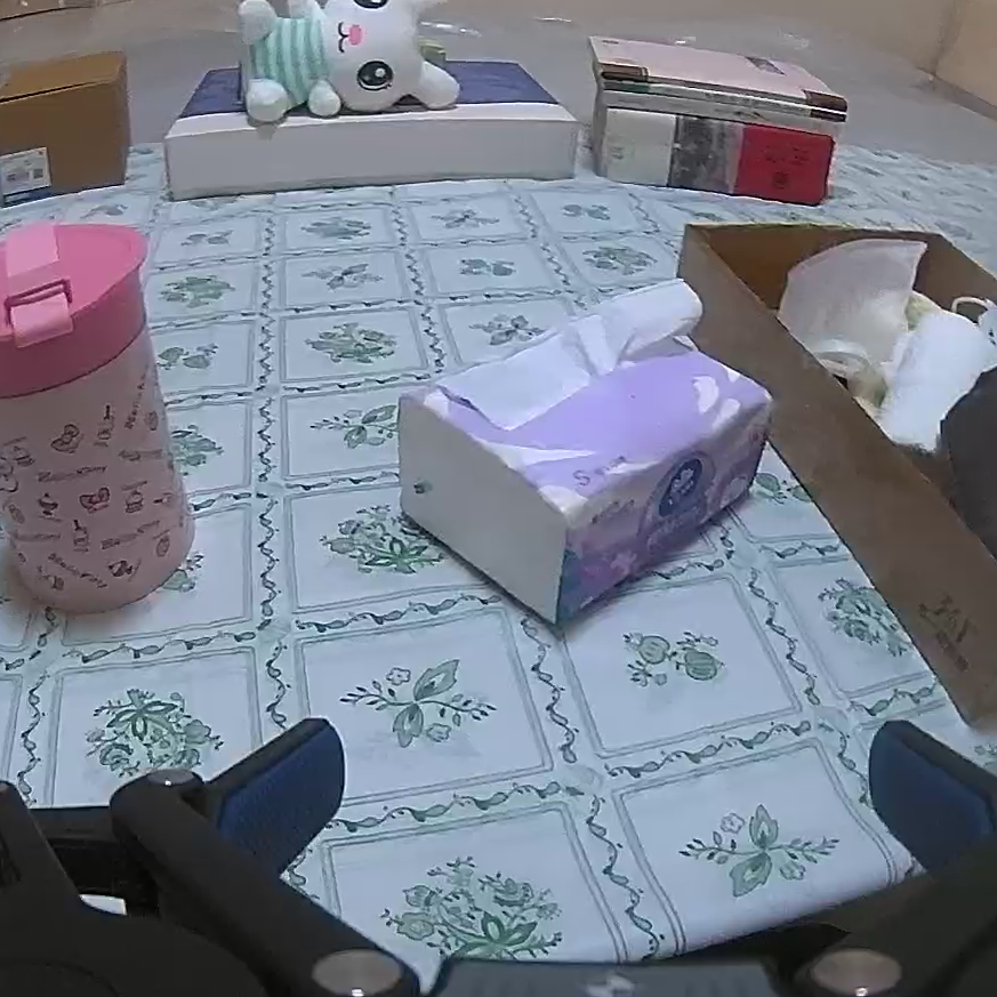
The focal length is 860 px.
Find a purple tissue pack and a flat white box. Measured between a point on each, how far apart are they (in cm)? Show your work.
Purple tissue pack: pixel (597, 463), depth ~ 31.4 cm
Flat white box: pixel (369, 137), depth ~ 64.6 cm
Gap across the image ~ 36.0 cm
Depth gap = 64.6 - 31.4 = 33.2 cm
Total distance = sqrt(gap across the image**2 + depth gap**2) = sqrt(36.0**2 + 33.2**2) = 49.0 cm
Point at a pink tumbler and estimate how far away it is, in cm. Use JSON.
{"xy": [61, 417], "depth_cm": 25.7}
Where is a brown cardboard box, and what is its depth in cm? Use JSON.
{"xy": [917, 531], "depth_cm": 34.6}
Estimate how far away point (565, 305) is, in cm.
54.7
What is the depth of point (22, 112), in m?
0.554
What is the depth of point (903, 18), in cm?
159.6
